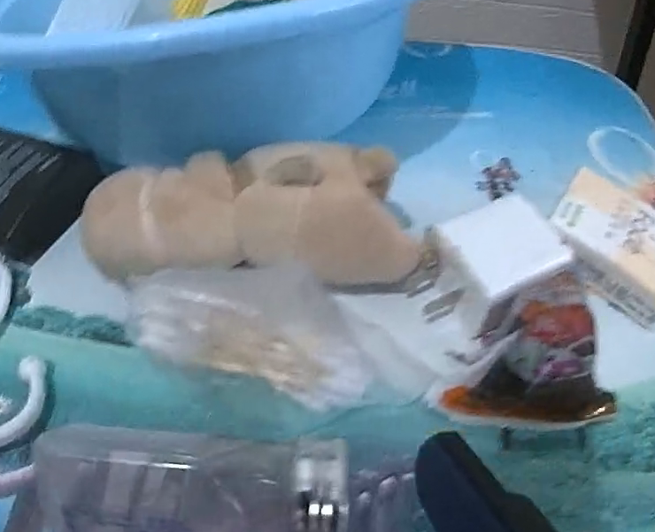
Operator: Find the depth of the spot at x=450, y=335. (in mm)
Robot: 192
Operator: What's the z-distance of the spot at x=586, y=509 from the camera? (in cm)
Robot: 15.0
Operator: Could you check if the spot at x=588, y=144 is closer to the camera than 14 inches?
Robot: Yes.
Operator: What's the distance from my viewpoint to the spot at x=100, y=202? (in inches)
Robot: 6.9
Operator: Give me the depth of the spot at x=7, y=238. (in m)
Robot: 0.193
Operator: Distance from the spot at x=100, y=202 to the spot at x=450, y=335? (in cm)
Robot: 13.3
